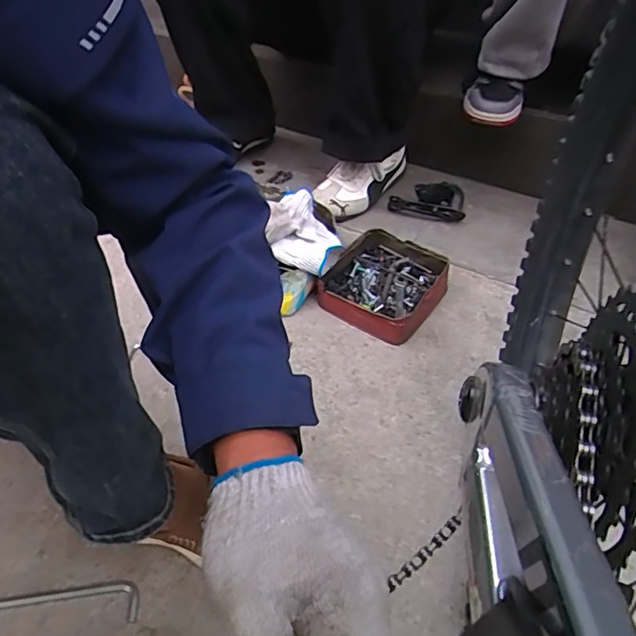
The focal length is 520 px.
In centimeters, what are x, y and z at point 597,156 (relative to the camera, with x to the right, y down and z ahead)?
(23.4, -13.5, 43.1)

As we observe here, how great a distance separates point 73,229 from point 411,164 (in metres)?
0.882

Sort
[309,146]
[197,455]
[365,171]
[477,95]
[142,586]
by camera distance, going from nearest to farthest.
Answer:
[197,455], [142,586], [477,95], [365,171], [309,146]

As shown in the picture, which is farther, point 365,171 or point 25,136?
point 365,171

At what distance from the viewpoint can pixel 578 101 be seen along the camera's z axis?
437 mm

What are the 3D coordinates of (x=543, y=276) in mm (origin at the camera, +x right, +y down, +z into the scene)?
(226, -42, 518)

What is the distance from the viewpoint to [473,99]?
2.719 ft

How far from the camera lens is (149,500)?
444 millimetres

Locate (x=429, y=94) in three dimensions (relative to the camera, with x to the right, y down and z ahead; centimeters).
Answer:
(19.6, -39.2, 90.8)

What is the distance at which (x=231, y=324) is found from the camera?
317 millimetres

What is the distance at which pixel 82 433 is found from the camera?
335 mm

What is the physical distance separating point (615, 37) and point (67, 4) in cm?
36.4

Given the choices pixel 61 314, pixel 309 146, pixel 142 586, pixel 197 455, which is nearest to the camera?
pixel 61 314

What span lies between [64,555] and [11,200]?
480mm

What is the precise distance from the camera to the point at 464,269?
2.691 feet

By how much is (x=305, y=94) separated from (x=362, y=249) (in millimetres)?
392

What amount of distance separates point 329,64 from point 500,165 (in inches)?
13.93

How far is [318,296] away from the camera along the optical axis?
775 mm

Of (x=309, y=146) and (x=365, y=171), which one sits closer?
(x=365, y=171)

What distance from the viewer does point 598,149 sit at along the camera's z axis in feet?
1.410

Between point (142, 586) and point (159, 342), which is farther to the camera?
point (142, 586)

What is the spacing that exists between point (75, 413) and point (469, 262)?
0.661m

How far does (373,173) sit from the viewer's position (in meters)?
0.929
